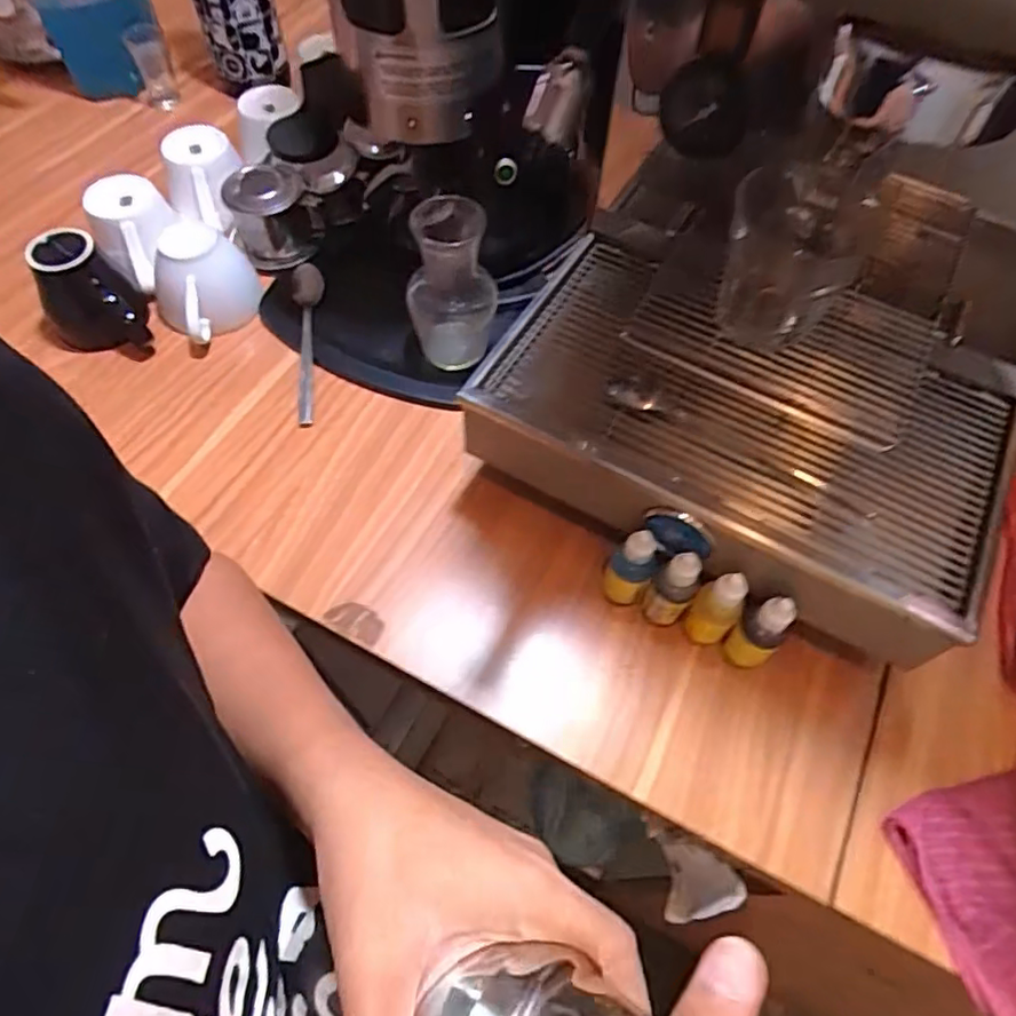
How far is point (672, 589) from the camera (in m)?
0.429
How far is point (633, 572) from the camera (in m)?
0.434
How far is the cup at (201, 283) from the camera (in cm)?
57.5
